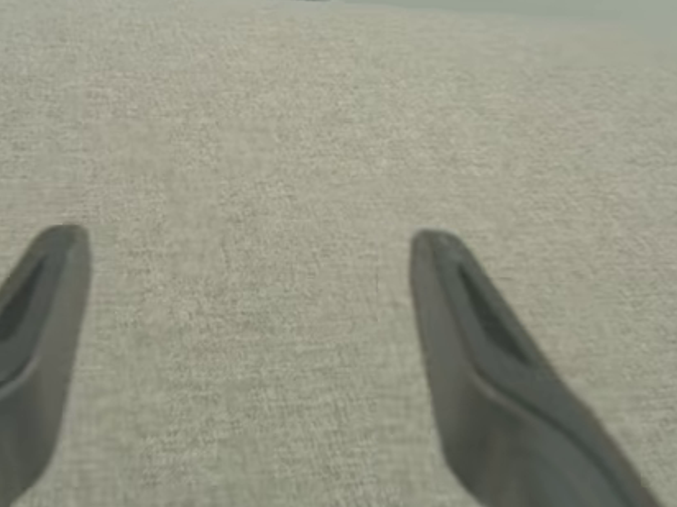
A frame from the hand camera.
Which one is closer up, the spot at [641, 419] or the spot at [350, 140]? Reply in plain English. That would be the spot at [641, 419].
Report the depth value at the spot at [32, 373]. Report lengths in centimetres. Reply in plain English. It's 7.9 centimeters away.
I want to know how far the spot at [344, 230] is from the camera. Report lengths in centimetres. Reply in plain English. 25.3 centimeters, roughly.
